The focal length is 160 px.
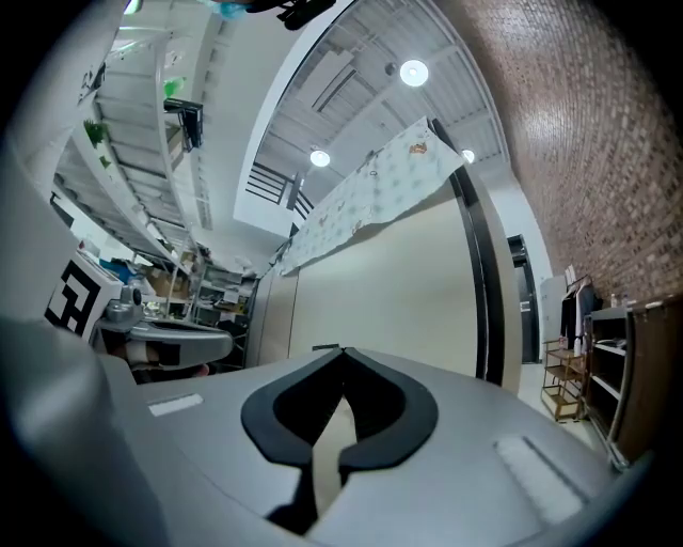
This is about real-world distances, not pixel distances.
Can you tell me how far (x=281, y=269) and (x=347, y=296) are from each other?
1014mm

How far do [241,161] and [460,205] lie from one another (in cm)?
213.2

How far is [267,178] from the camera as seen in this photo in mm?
3116

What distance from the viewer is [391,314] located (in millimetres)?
384

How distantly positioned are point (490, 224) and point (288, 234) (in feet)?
10.229

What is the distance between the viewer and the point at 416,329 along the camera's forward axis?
0.319 m

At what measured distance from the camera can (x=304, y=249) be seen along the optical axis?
94.9 centimetres

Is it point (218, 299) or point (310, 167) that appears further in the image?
point (310, 167)

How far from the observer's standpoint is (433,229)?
1.138 ft

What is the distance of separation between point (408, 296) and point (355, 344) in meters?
0.215

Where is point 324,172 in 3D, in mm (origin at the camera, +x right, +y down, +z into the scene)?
(-623, -3243, 4955)

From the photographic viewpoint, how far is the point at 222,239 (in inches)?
124.39

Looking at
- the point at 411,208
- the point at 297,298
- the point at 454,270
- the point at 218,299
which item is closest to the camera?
the point at 454,270

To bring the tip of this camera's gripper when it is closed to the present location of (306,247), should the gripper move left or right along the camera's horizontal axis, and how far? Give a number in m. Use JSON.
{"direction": "left", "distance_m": 0.209}

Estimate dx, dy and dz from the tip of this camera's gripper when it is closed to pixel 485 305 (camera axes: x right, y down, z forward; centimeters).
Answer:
(25.8, 1.2, 12.2)

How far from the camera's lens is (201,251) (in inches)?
93.31

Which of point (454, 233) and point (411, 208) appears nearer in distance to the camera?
point (454, 233)

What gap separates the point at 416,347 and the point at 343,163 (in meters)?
5.653

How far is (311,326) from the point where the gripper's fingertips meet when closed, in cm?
64.2

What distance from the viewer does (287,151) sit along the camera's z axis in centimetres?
424.1

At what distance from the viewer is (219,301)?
9.439 ft

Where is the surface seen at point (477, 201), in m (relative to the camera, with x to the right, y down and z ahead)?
(0.301, -0.151, 0.284)

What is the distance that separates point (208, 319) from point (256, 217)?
232.6cm

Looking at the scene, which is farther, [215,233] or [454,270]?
[215,233]

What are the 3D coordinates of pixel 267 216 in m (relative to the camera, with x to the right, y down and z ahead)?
(-1.457, -1.000, 2.840)

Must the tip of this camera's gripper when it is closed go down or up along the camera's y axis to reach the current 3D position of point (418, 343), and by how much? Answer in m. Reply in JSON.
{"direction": "down", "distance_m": 0.106}

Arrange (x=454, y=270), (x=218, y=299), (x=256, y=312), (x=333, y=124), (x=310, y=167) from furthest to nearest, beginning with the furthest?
(x=310, y=167), (x=333, y=124), (x=218, y=299), (x=256, y=312), (x=454, y=270)
